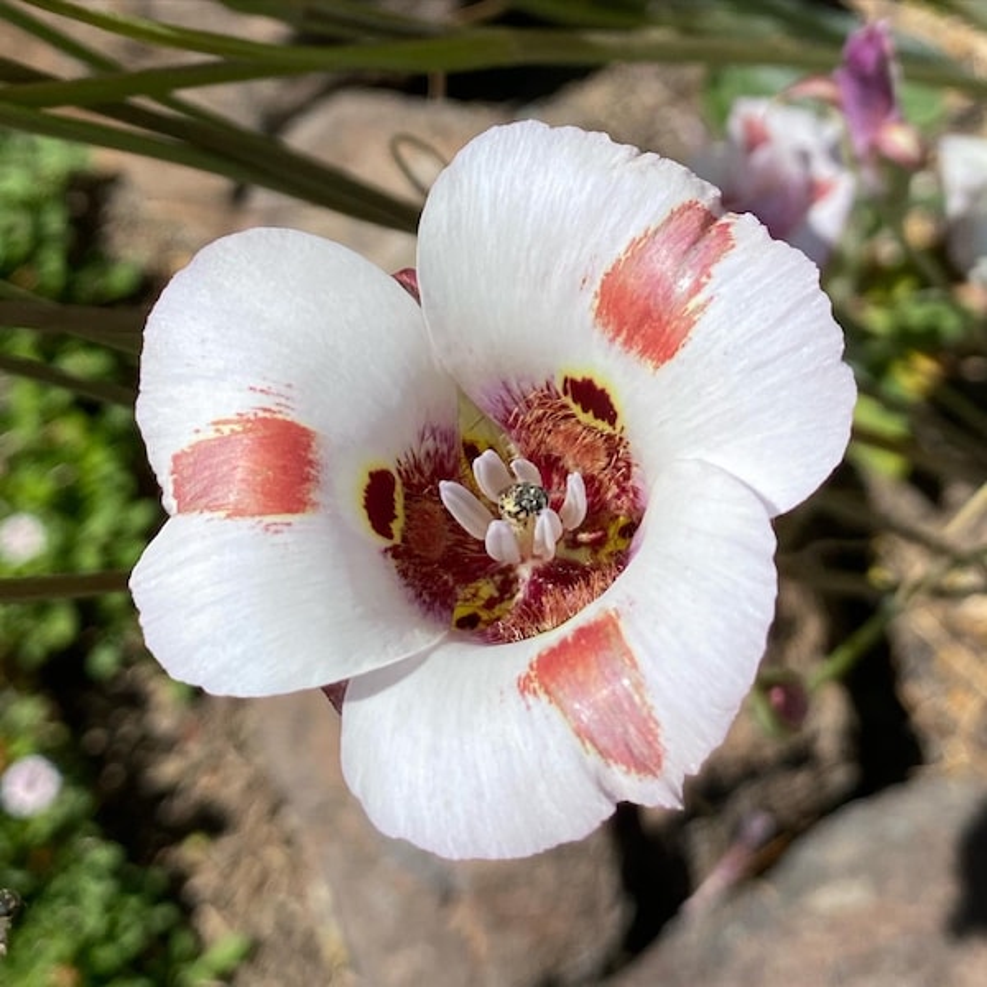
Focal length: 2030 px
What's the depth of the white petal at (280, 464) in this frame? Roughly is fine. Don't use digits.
Seven inches.
